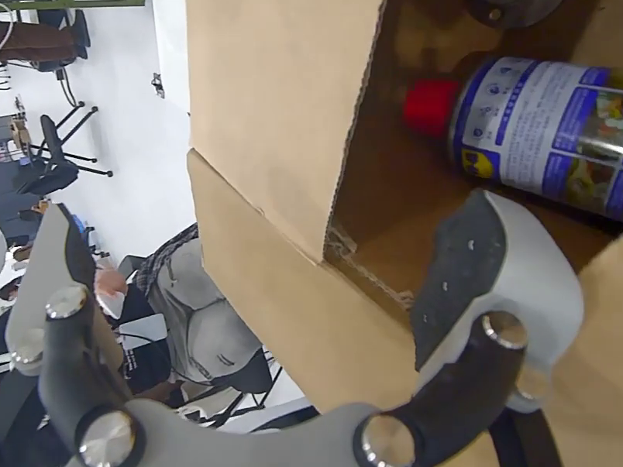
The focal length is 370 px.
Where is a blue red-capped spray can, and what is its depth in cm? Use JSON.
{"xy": [557, 135], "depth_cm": 14.8}
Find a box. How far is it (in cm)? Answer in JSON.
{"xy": [278, 25], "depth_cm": 12.2}
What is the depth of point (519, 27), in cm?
19.9
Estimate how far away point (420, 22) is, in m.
0.217
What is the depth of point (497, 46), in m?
0.211
